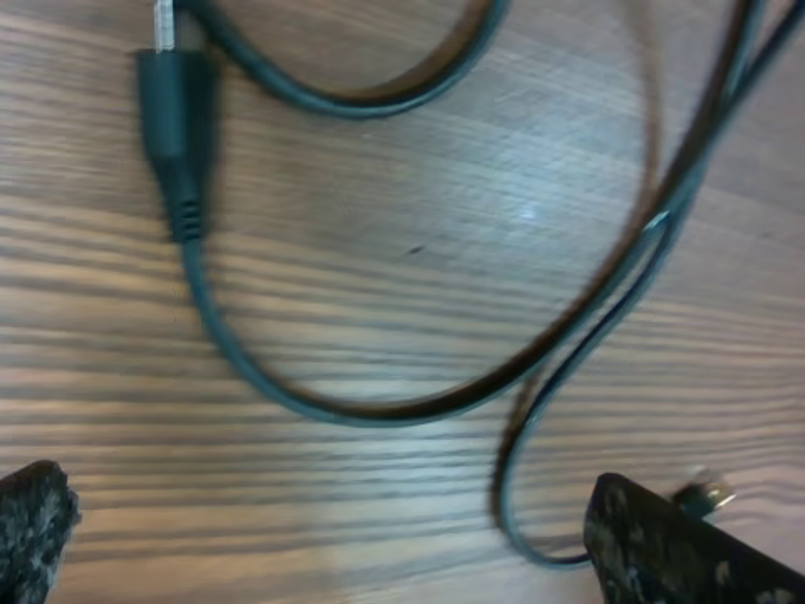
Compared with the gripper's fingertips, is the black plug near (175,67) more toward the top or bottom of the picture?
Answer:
top
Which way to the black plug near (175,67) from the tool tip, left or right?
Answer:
left
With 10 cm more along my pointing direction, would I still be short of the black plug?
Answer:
no
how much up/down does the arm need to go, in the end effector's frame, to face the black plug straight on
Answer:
up: 6.7 cm
